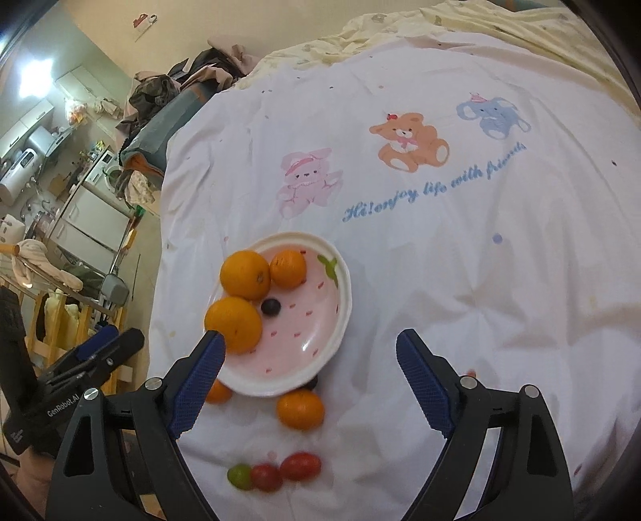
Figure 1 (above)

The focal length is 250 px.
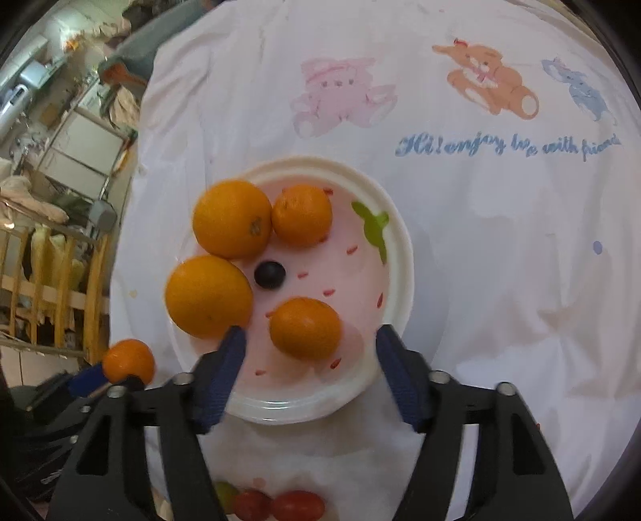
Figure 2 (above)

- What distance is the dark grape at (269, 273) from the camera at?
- 7.0 in
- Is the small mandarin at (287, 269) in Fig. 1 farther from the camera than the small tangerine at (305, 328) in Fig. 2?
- yes
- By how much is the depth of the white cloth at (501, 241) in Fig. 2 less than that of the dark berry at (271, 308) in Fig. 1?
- 6.2 in
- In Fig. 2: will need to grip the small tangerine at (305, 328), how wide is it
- 1.7 in
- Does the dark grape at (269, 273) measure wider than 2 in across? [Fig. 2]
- no
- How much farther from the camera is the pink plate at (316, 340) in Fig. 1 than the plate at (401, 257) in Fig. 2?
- 4.2 in
